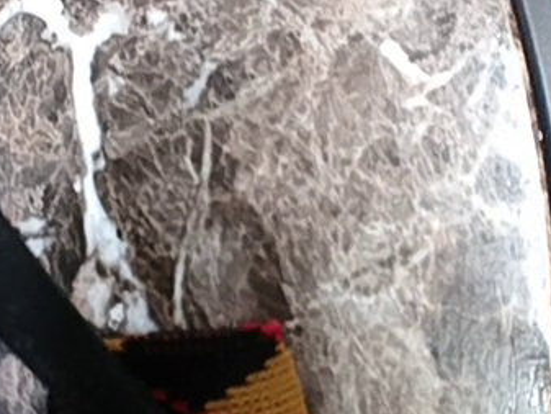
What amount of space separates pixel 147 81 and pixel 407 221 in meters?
0.065

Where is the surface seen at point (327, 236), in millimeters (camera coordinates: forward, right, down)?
(109, 10, 6)

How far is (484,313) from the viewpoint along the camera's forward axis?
0.100m

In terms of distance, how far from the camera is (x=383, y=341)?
104 mm

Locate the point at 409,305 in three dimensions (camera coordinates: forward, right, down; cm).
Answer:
(10.4, 2.6, 1.8)

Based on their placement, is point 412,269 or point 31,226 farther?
point 31,226

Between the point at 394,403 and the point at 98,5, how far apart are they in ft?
0.374

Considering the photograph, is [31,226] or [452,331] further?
[31,226]

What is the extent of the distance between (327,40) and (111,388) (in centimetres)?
8.2

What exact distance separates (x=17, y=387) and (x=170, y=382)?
60mm

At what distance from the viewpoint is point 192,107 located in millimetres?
120

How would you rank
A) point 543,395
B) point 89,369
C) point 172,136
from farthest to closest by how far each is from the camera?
point 172,136
point 543,395
point 89,369

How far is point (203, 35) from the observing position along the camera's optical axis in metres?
0.122

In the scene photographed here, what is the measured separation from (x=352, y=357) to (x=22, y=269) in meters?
0.067

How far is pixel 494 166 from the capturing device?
0.104m

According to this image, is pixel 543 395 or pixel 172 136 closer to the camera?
pixel 543 395

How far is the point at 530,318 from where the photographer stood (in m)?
0.098

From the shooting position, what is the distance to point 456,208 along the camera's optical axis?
10.5 cm

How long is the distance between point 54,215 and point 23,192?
0.012 m

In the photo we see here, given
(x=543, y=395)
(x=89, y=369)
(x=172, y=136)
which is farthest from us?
(x=172, y=136)

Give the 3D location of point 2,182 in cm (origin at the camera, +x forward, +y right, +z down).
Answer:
(12.9, -6.8, -0.7)

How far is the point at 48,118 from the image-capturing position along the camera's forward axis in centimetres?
12.9

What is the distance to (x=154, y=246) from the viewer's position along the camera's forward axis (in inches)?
4.61
